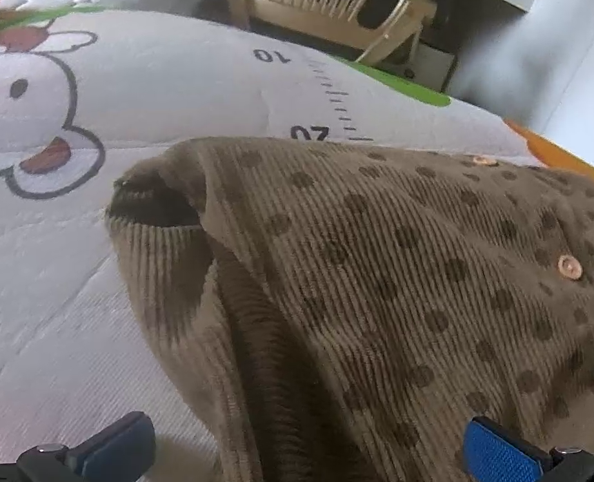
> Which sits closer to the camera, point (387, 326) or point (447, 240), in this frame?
It looks like point (387, 326) is nearer.
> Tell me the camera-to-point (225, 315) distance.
It's roughly 14.4 centimeters from the lens.
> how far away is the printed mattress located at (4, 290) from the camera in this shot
Depth: 17.6 centimeters.
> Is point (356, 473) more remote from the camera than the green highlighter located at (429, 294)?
This photo doesn't show any green highlighter.
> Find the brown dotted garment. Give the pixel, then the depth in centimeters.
(404, 278), 17.8 centimeters
